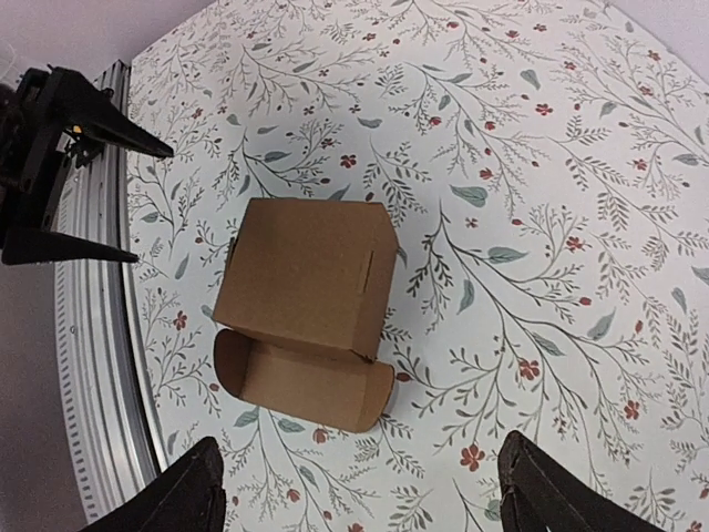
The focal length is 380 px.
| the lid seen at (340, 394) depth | 28 cm |
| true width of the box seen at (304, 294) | 12 cm |
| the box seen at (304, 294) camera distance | 24 cm |
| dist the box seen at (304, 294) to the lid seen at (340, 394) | 9 cm |
